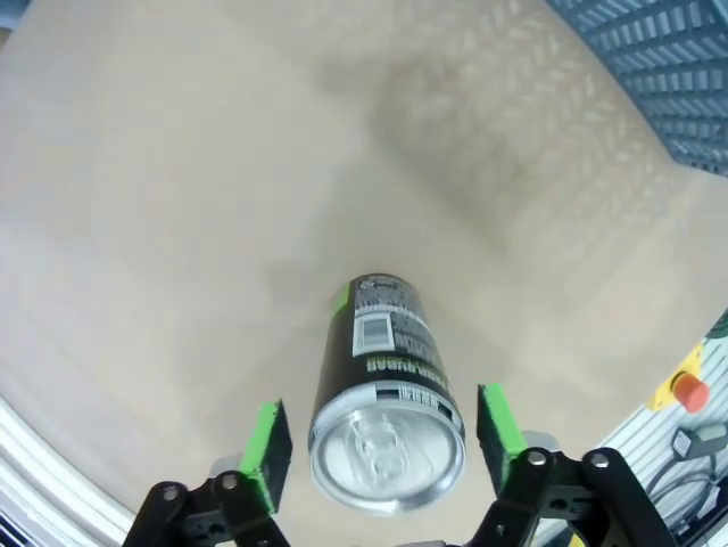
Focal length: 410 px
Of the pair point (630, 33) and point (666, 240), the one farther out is point (666, 240).
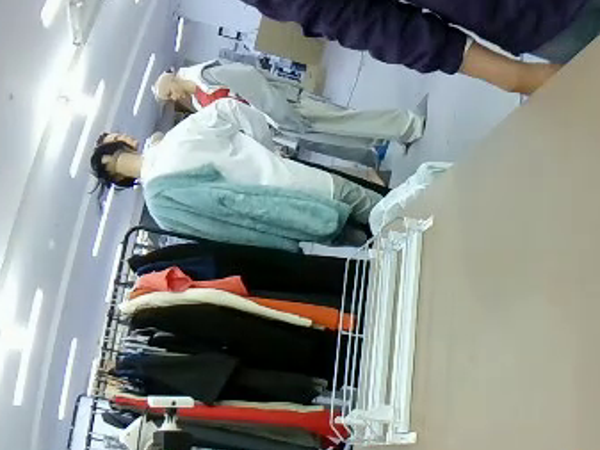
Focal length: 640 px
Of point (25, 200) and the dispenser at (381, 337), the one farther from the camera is point (25, 200).
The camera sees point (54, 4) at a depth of 348.6 cm.
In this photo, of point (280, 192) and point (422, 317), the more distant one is point (280, 192).
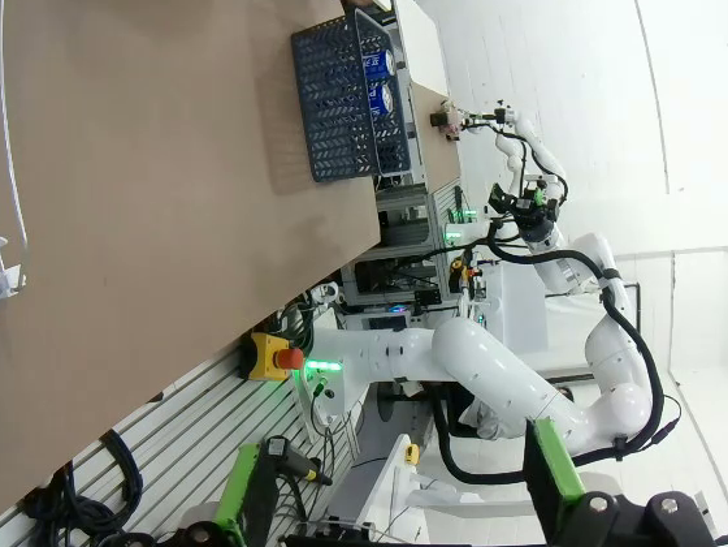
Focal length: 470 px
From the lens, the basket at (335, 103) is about 76.4 cm away.
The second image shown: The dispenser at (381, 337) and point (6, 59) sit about 294.3 cm from each other.
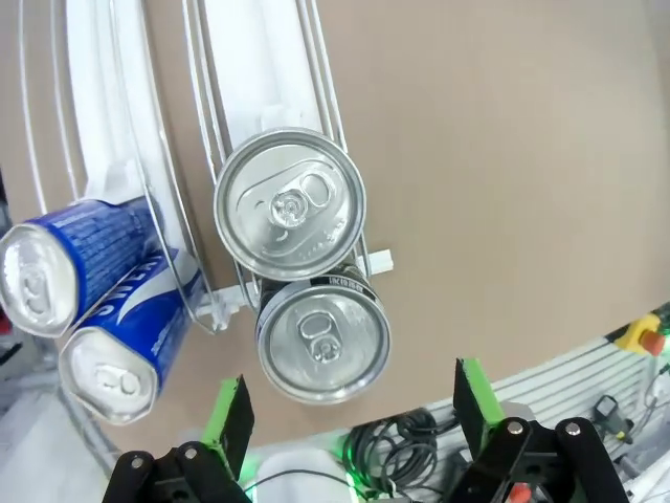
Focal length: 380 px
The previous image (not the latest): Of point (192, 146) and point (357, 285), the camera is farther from point (357, 285).
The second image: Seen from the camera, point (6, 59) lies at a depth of 321.4 cm.
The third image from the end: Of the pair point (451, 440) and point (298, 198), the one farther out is point (298, 198).
